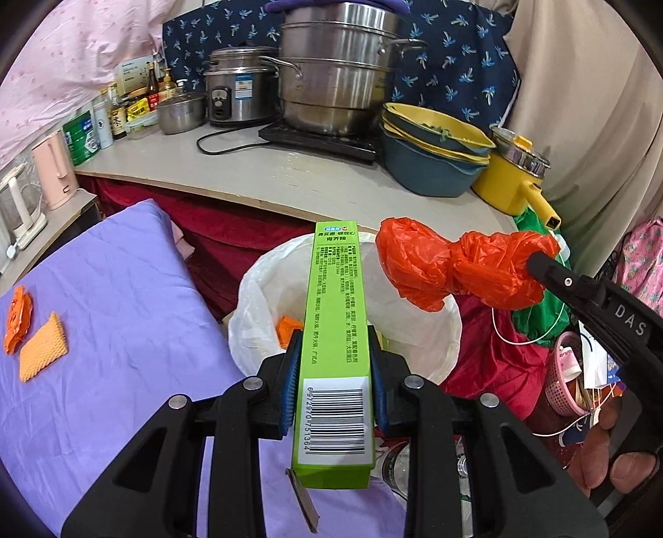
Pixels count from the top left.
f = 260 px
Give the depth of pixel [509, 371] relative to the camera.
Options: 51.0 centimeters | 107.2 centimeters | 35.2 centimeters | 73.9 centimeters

51.0 centimeters

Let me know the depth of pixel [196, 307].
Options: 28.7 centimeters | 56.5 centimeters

28.7 centimeters

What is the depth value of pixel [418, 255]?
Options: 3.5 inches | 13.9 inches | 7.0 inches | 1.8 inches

7.0 inches

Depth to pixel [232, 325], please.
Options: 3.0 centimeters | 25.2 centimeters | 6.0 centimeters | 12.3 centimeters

25.2 centimeters

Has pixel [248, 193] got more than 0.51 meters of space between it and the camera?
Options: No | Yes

No

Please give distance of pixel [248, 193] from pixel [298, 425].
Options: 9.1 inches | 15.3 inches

15.3 inches

